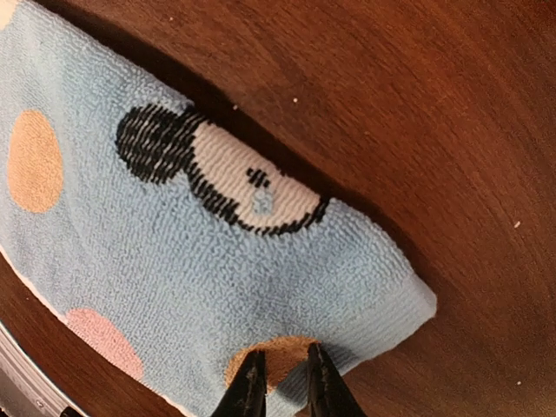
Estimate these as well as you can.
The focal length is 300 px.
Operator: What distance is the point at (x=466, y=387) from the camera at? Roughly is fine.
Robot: 9 cm
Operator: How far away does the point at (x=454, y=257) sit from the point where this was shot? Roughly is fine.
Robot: 8 cm
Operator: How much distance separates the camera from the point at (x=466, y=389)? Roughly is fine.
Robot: 9 cm
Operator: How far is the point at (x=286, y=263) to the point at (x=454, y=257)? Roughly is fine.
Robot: 5 cm
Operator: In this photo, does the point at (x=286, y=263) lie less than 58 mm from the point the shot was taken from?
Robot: no
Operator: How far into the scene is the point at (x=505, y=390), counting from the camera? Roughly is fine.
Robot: 9 cm
